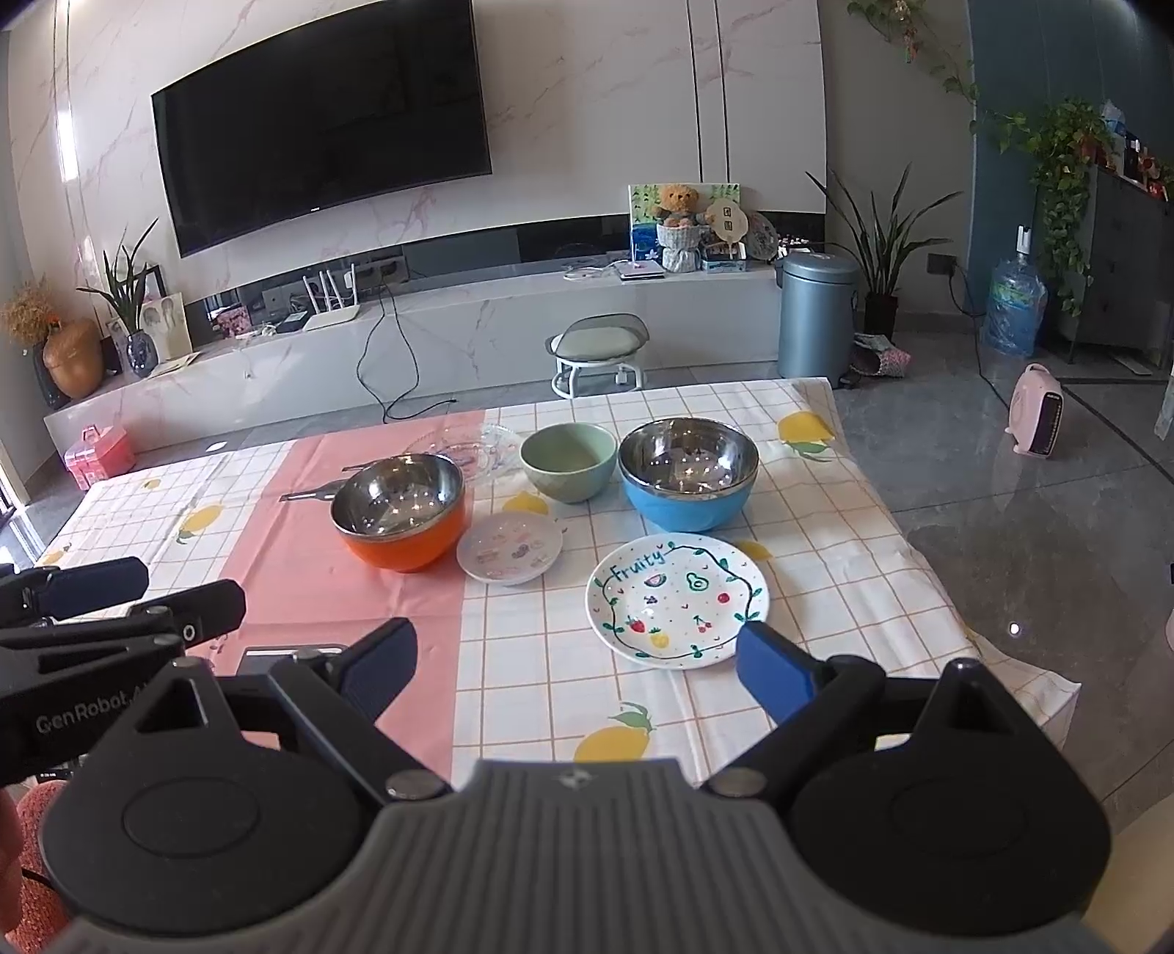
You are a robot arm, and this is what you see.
(1) Planning a pinch grasp on the white plate at (670, 601): how wide is it? Measure in mm.
Solution: 142 mm
(2) How far does the white plate at (670, 601) lie from the point of view of this shot? Measure in mm.
Solution: 419 mm
